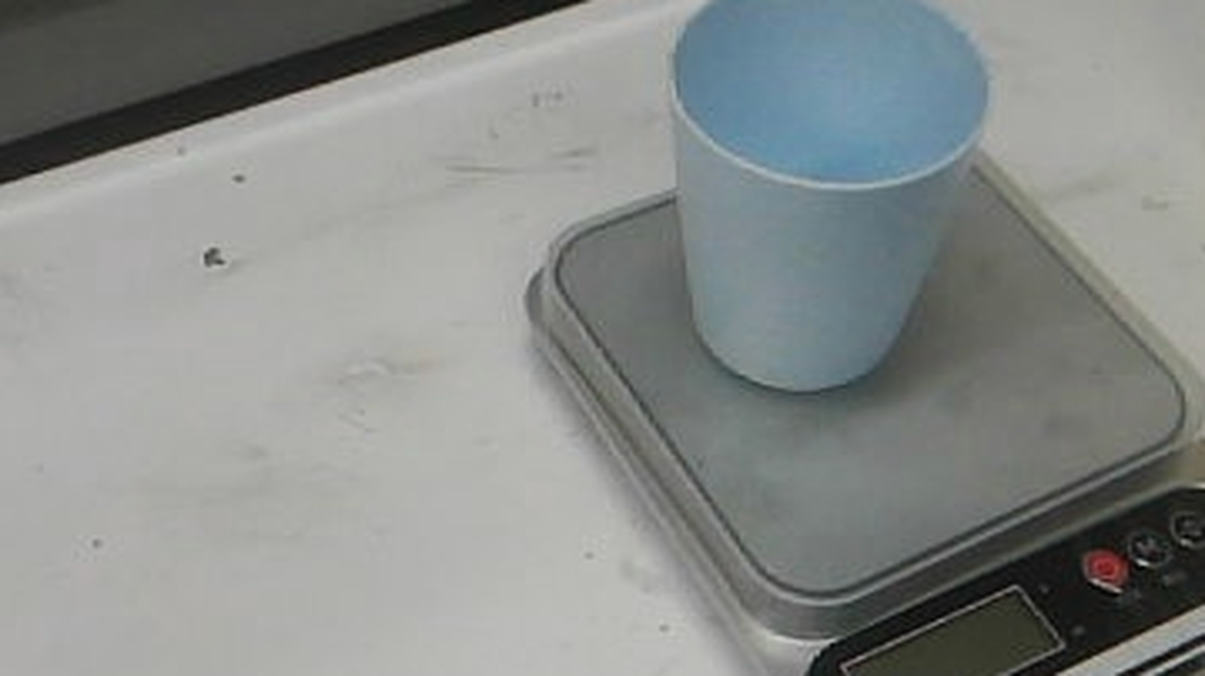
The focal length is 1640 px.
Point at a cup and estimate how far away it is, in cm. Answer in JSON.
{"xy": [831, 95], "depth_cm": 42.1}
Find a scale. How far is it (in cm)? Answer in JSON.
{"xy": [989, 563], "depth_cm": 42.3}
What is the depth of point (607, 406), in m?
0.45
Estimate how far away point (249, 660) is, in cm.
42.3
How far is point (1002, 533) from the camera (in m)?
0.42
